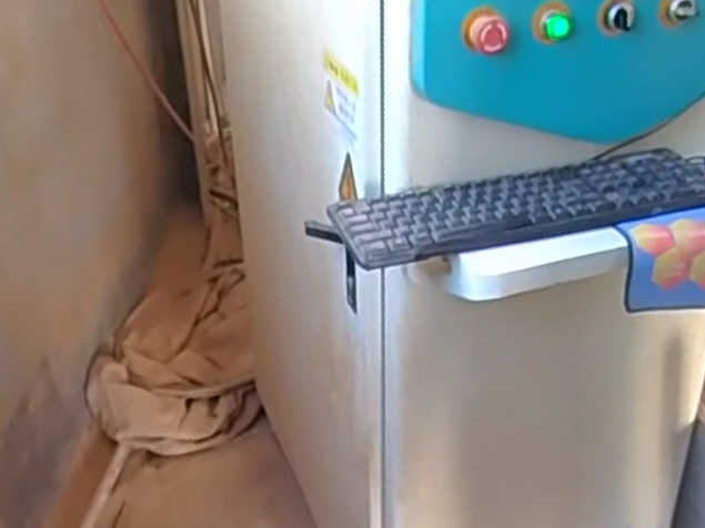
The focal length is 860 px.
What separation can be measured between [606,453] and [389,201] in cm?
63.0

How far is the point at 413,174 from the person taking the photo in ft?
3.14

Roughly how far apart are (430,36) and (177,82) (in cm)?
201.2

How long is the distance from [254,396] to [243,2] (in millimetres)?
1084

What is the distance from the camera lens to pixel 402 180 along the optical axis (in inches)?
37.86

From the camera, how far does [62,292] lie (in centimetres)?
195.2

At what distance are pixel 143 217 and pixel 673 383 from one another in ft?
5.58

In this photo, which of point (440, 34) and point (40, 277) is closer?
point (440, 34)

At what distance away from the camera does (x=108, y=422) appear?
2.06m

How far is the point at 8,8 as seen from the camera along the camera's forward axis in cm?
164.8

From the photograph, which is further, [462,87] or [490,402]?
[490,402]

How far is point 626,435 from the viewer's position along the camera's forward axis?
4.278ft

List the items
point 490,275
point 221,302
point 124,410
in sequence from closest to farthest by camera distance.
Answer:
point 490,275, point 124,410, point 221,302

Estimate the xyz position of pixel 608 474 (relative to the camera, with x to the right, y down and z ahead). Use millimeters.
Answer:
(404, 331, 1347)

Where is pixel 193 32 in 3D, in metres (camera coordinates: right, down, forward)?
(-0.505, -0.737, 2.739)

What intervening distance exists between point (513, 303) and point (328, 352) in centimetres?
35.8

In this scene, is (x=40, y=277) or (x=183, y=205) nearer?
(x=40, y=277)

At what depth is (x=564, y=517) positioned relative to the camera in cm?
136.4

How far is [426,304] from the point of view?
1027mm

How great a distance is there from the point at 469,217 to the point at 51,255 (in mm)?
1263

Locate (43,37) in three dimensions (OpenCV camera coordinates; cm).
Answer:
(-64.3, -47.3, 179.8)

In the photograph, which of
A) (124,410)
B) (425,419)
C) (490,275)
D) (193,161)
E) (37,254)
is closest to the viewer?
(490,275)

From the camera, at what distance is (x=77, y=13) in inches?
76.67
